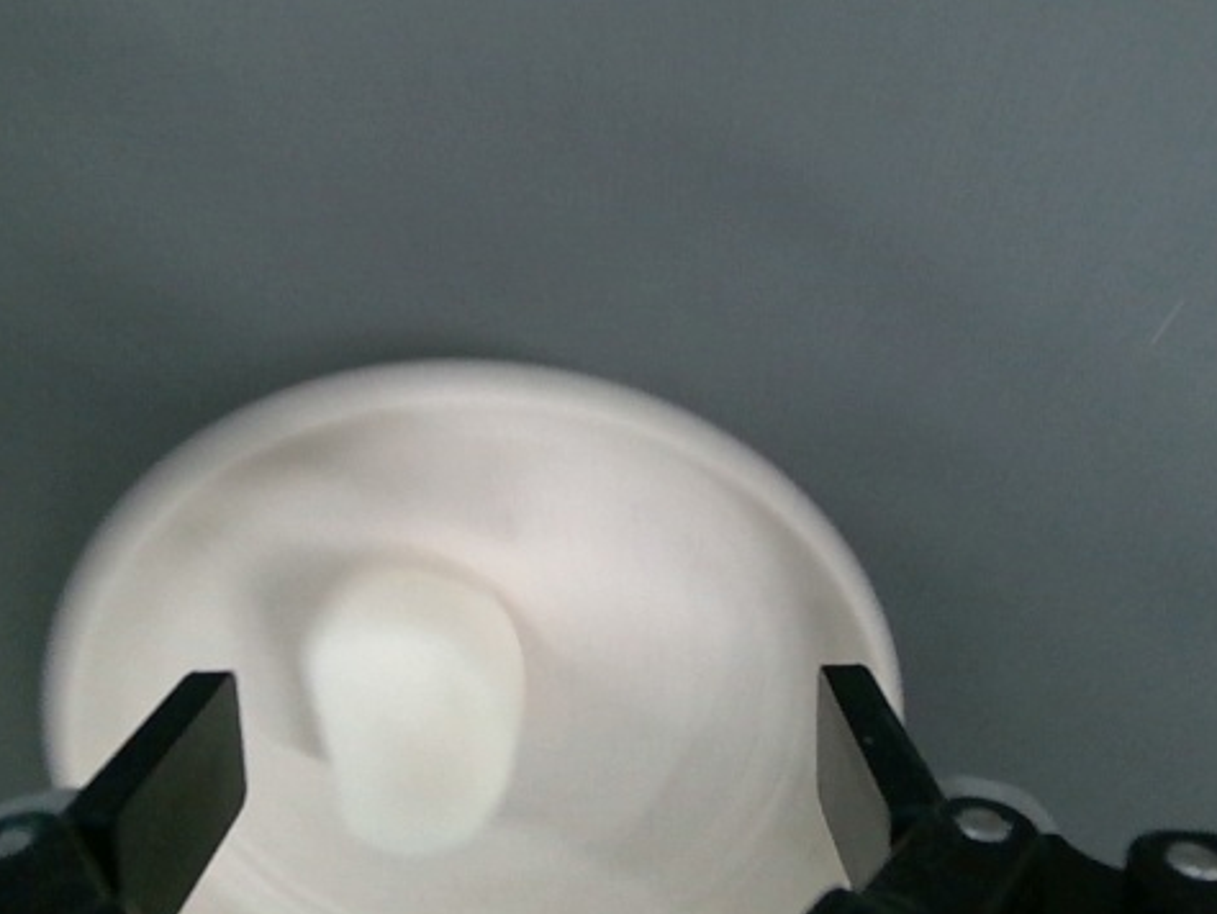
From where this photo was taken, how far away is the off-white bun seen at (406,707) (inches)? 9.8 in
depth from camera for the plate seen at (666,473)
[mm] 231 mm
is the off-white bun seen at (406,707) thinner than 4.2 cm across No
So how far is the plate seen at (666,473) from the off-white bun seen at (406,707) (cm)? 9.0 cm
